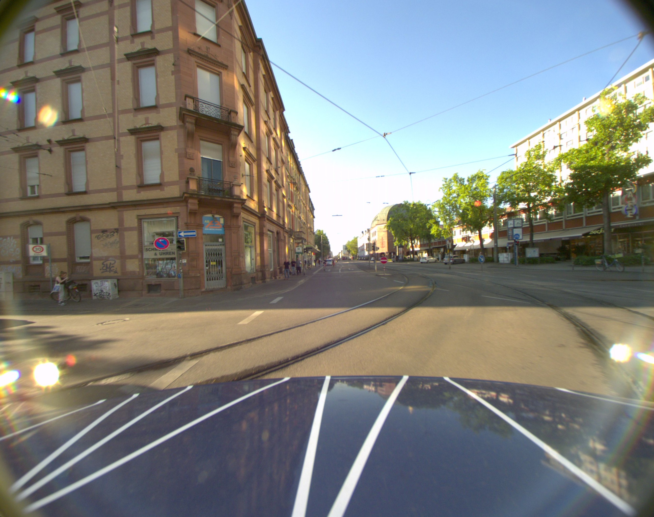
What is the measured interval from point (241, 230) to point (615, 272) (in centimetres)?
2458

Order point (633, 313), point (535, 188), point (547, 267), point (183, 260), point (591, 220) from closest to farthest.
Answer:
point (633, 313)
point (183, 260)
point (547, 267)
point (591, 220)
point (535, 188)

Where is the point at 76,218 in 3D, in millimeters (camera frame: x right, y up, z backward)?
(-13500, 2250, -12321)

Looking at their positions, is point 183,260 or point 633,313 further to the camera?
point 183,260

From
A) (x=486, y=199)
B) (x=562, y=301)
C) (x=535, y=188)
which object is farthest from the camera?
(x=486, y=199)

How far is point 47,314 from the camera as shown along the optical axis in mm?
10213

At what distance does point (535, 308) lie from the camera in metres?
7.08

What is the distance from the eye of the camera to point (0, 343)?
5.89 m

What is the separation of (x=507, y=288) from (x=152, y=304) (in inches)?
658

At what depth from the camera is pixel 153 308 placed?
10.0 meters

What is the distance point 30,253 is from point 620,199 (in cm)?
4556

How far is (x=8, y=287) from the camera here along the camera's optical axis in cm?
1278

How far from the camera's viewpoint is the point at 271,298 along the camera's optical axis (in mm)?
10749

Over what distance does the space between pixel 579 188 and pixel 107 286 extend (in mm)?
36275

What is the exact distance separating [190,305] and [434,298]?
1036 centimetres

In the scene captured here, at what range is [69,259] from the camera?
12.5 m

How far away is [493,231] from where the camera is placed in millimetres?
40946

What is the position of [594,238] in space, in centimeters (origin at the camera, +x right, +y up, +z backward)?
(3152, 270, -2722)

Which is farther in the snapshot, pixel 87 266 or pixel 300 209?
pixel 300 209

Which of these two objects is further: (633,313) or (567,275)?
(567,275)

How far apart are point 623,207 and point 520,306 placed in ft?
86.9

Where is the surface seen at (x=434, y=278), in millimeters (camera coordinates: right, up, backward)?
(7703, -1281, -16684)

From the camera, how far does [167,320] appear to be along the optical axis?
7.55 metres
